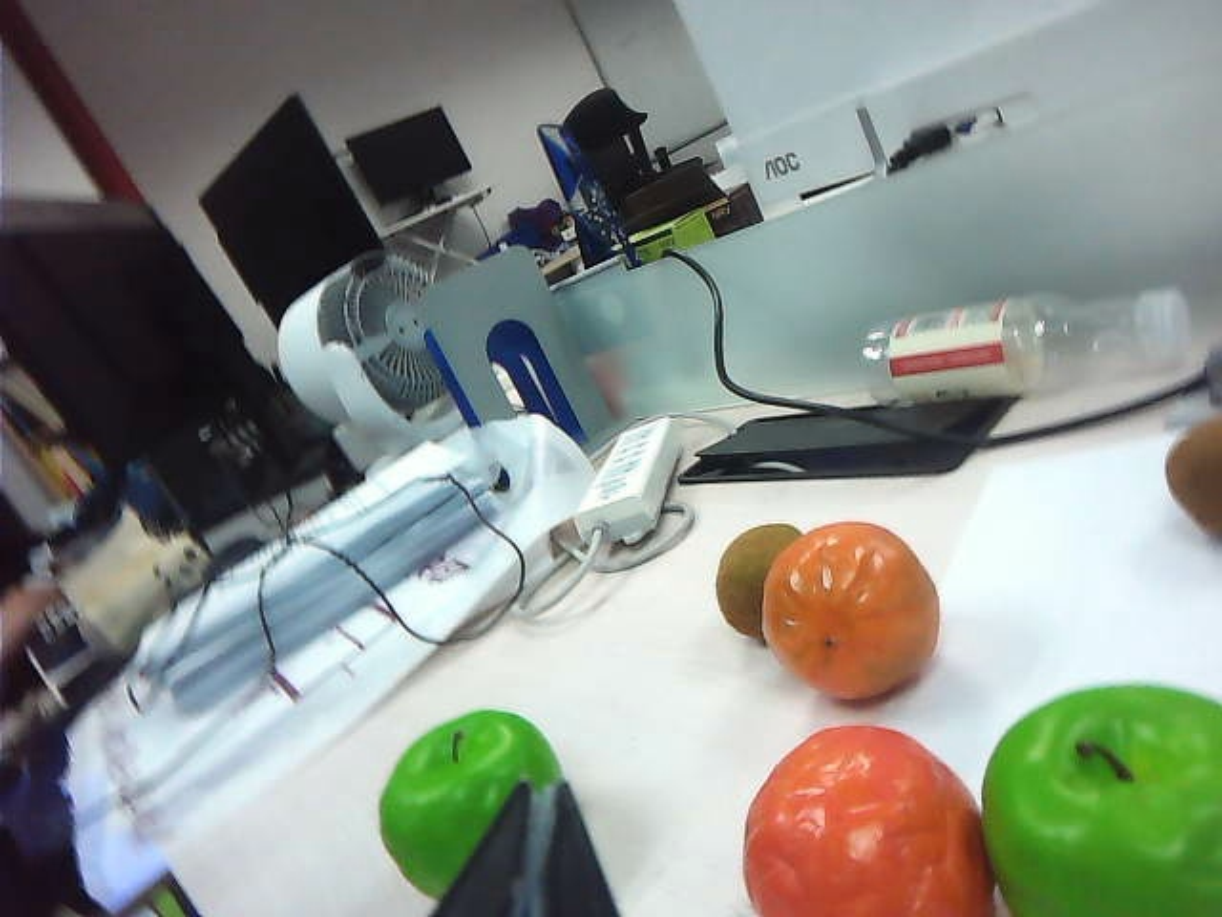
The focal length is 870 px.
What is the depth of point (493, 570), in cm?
67.5
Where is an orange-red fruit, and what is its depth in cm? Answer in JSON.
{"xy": [869, 830], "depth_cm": 24.7}
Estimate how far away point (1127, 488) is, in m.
0.451
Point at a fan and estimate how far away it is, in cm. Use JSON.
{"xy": [373, 344], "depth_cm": 103.8}
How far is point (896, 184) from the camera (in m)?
0.636
